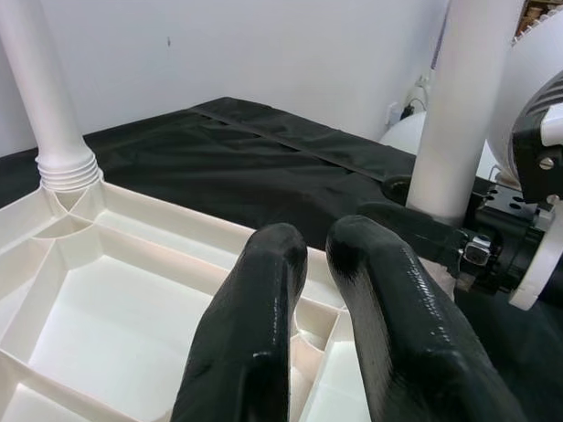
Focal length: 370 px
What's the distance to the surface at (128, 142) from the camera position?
50.4 centimeters.
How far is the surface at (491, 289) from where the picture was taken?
20.1 centimeters.
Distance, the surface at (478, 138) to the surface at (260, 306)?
18.2 centimeters.
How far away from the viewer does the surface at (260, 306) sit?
6.3 centimeters.
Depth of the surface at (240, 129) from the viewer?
60.0 centimeters.
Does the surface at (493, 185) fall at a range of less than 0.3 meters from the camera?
Yes.
